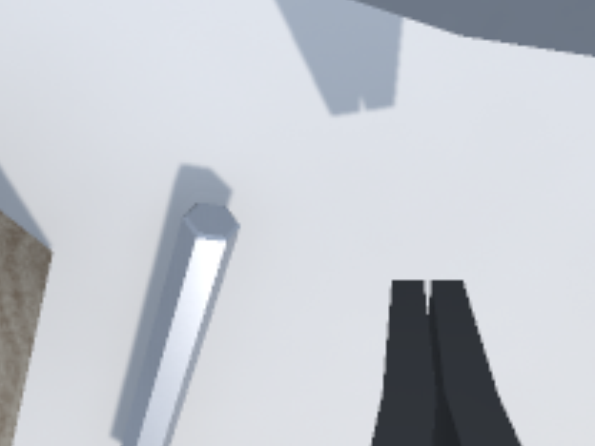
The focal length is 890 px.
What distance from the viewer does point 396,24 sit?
12.7 centimetres

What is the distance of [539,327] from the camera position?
17.8 cm

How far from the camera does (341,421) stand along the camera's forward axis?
195mm

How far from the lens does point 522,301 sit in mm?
172

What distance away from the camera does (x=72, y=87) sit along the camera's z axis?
0.431 ft

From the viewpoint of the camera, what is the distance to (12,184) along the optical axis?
5.65 inches

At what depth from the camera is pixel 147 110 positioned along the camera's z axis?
13.5cm
